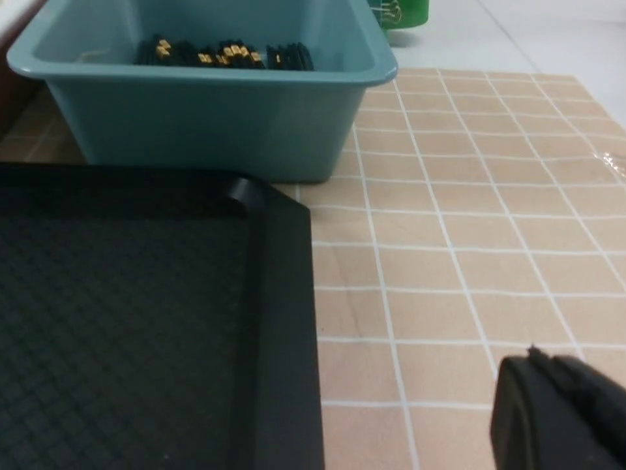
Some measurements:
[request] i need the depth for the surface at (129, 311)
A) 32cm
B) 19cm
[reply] A
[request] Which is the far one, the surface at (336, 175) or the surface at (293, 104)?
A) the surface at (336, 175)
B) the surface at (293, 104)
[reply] A
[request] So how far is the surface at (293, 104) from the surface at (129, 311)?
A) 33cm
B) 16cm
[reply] B
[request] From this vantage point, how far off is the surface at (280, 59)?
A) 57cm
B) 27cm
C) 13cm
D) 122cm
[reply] A
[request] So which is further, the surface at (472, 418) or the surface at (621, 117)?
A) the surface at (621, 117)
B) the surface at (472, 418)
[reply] A
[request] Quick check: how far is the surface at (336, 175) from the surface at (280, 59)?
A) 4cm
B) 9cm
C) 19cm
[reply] C
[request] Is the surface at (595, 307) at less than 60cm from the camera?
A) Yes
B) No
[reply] A
